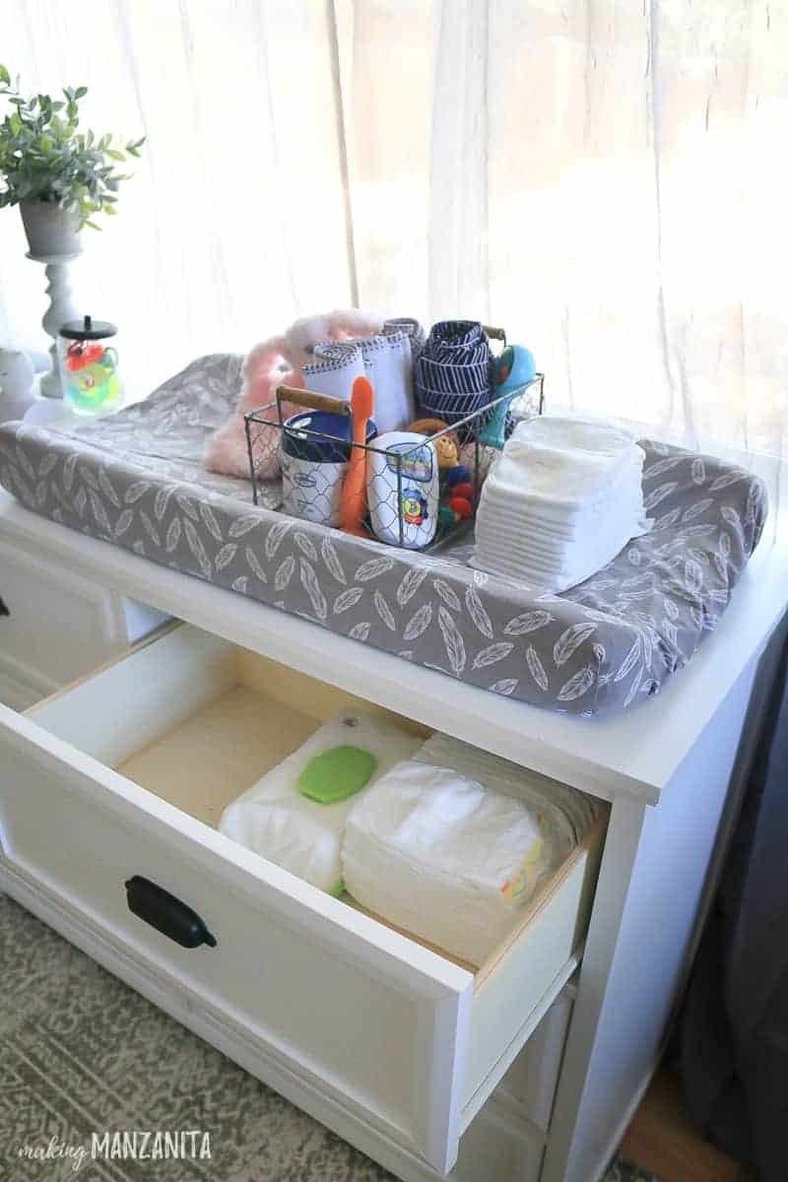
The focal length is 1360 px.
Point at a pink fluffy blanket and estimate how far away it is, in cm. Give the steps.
Location: (265, 384)
Edge pixels: (213, 469), (350, 308)
Apparent span = sqrt((350 - 213)^2 + (469 - 308)^2) = 211 px
Actual span ≈ 22.5 cm
Depth = focal length * actual span / apparent span = 1360 * 22.5 / 211 = 145.0 cm
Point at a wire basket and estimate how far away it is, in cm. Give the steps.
Location: (391, 471)
Edge pixels: (249, 468), (540, 414)
Apparent span = sqrt((540 - 249)^2 + (468 - 414)^2) = 296 px
Actual span ≈ 28.7 cm
Depth = focal length * actual span / apparent span = 1360 * 28.7 / 296 = 131.9 cm
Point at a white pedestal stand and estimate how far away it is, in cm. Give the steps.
Location: (55, 313)
Edge pixels: (52, 397), (58, 254)
Apparent span = sqrt((58 - 52)^2 + (397 - 254)^2) = 143 px
Actual span ≈ 19.4 cm
Depth = focal length * actual span / apparent span = 1360 * 19.4 / 143 = 184.5 cm
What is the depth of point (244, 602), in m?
1.30
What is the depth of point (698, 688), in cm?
117.6
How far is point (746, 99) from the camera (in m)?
1.27
